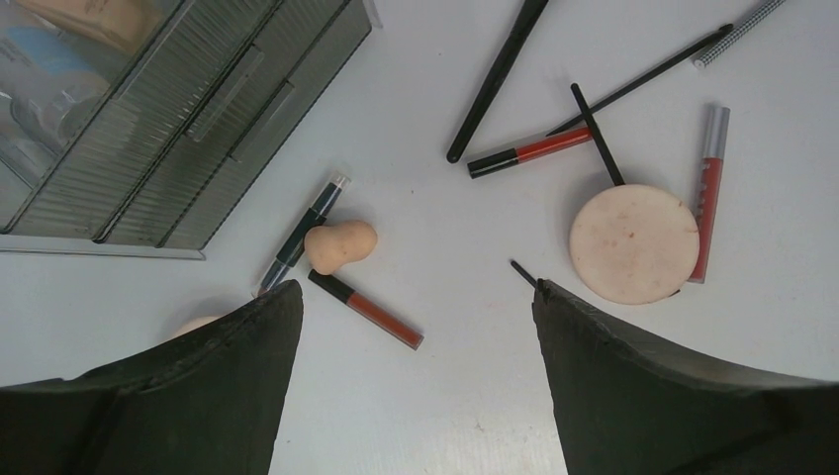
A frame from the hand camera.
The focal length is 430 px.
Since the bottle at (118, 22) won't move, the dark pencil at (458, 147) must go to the left in the image to meet it.
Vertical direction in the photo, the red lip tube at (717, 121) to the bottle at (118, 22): up.
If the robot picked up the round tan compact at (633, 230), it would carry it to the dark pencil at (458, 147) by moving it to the left in the frame.
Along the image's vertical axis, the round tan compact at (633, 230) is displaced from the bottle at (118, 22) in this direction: down.
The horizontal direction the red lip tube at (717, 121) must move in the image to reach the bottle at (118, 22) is left.
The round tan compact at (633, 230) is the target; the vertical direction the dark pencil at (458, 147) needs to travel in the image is down.
